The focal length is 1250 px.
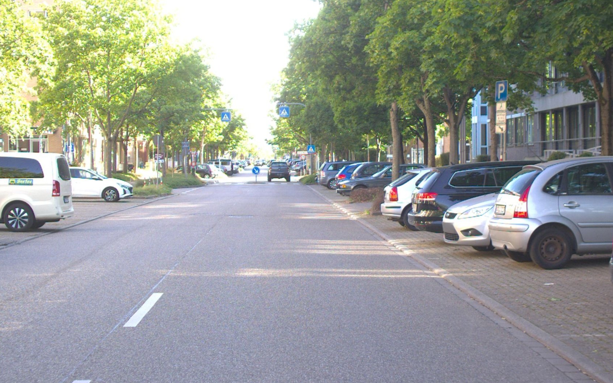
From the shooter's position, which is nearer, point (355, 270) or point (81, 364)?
point (81, 364)

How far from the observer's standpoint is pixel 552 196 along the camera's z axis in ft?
56.2

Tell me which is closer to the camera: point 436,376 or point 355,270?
point 436,376

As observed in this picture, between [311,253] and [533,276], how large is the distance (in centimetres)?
499

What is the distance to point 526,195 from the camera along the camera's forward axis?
17.3 m

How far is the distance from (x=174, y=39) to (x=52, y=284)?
42088 millimetres

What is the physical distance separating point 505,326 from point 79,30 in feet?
155

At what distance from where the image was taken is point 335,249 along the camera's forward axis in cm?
2150

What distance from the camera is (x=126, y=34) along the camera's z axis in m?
56.3

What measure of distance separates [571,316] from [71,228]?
61.9ft

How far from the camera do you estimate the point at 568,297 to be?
13.7 meters

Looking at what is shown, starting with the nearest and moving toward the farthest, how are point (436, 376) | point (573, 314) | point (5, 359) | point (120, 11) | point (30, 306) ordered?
point (436, 376)
point (5, 359)
point (573, 314)
point (30, 306)
point (120, 11)

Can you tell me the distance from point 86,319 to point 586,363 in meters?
5.04

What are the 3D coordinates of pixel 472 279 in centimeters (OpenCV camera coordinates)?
(215, 112, 1615)

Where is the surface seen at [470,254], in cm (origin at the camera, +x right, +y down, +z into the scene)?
(264, 101, 2013)

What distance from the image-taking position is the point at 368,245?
2250 cm

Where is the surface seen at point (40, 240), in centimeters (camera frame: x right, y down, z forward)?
(-553, 100, 2591)

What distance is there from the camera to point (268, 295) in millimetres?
14273

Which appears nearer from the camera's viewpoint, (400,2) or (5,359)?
(5,359)

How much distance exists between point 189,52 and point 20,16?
312 inches

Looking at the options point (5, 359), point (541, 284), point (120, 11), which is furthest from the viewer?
point (120, 11)

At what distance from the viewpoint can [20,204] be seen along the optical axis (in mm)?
29364

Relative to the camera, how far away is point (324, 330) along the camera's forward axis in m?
11.3
